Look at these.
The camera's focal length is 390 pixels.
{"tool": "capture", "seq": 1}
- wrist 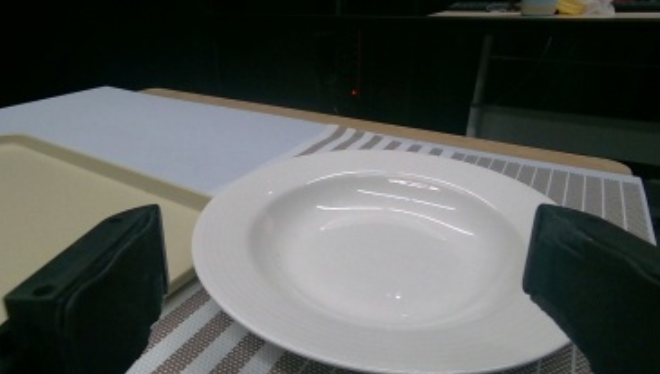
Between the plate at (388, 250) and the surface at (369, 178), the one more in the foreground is the plate at (388, 250).
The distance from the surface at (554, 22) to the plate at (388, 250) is 107 cm.
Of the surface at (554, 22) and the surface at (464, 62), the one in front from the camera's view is the surface at (554, 22).
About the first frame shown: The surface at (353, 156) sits 31 cm from the camera.
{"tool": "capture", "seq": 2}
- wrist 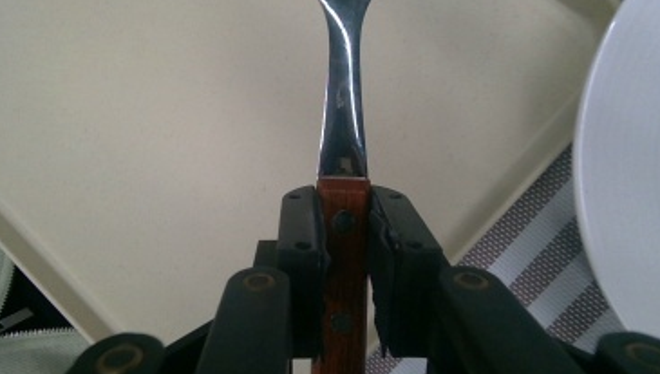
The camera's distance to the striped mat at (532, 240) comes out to 17 cm.
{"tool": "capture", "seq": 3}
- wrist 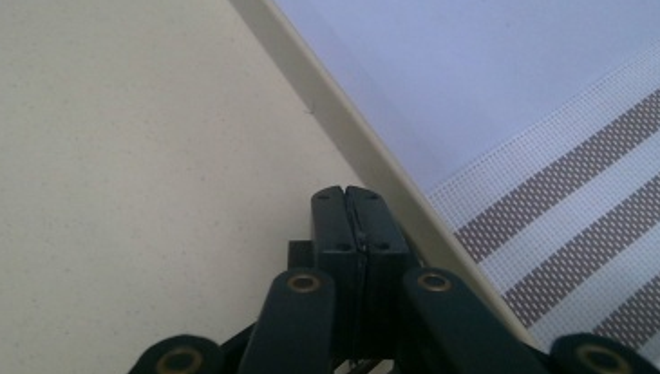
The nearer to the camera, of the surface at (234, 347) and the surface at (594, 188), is the surface at (234, 347).
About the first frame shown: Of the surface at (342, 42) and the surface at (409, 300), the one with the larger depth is the surface at (342, 42).
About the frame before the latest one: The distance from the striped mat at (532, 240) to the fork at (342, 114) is 12 cm.
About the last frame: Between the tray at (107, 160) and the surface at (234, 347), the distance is 9 cm.
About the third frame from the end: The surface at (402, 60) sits 183 cm from the camera.
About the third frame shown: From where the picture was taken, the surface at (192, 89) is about 13 cm away.
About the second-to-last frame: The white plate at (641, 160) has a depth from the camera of 14 cm.
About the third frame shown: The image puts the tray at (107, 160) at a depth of 12 cm.
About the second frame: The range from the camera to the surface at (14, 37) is 22 cm.
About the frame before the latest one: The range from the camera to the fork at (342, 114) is 10 cm.
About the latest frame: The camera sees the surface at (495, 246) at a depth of 13 cm.
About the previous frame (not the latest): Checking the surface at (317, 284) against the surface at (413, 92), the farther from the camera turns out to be the surface at (413, 92).
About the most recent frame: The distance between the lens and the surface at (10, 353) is 10 cm.
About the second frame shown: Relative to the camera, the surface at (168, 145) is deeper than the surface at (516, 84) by 3 cm.
